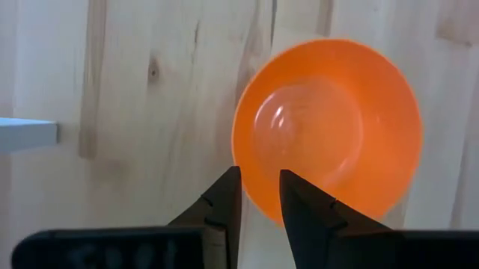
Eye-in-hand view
lateral correction for the orange bowl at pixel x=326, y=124: Right
